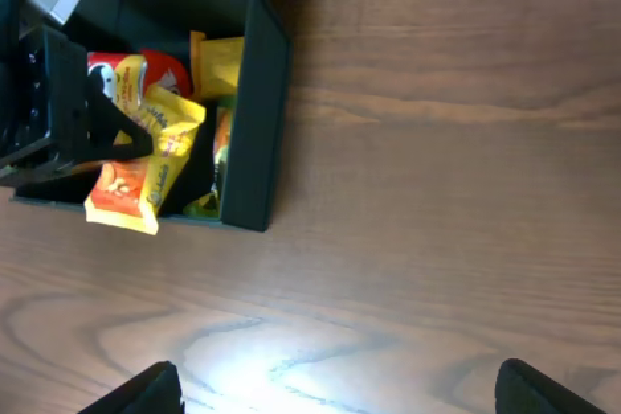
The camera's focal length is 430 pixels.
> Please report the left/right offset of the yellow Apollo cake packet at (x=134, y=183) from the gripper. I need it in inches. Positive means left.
5.7
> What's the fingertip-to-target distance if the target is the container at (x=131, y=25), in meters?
0.412
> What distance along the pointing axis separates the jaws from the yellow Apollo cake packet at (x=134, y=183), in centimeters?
22.7
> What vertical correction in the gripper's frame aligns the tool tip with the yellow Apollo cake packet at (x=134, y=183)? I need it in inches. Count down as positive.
0.9
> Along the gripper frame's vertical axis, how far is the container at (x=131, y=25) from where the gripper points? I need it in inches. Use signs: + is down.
-3.3
